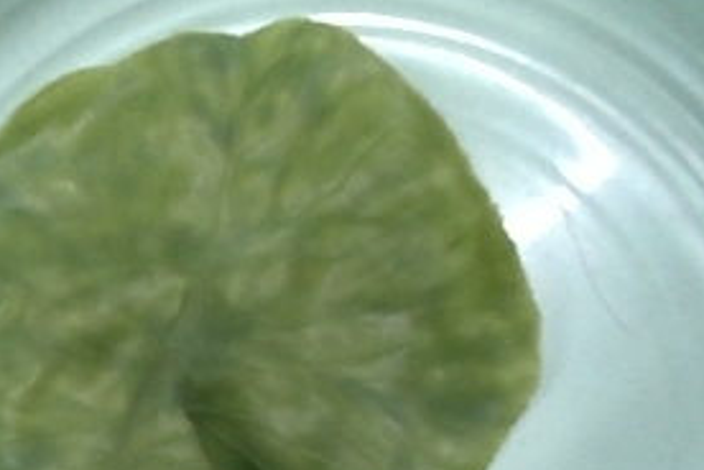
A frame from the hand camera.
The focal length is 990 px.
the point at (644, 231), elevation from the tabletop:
0.0 centimeters
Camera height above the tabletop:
17.0 centimeters
